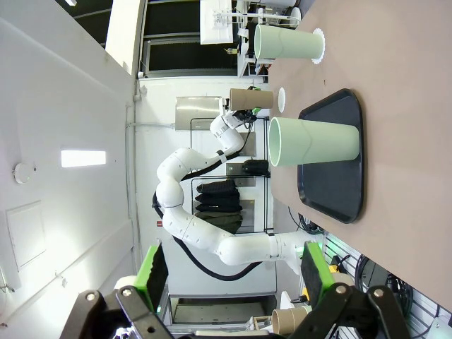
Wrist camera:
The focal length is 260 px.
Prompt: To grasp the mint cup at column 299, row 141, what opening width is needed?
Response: I'd estimate 7.0 centimetres.

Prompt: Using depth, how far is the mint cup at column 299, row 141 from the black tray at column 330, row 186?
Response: Looks like 20.9 centimetres.

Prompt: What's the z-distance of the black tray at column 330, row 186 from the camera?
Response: It's 55.2 centimetres away.

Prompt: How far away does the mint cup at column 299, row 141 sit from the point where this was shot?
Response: The mint cup at column 299, row 141 sits about 39.9 centimetres away.

